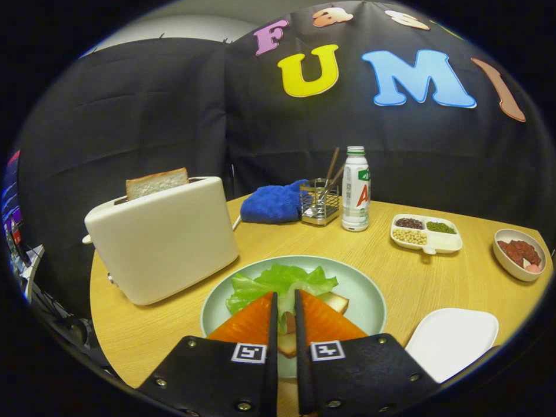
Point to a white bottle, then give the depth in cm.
(356, 189), 37 centimeters
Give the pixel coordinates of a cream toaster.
(162, 239)
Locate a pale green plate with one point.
(368, 298)
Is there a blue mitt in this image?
Yes
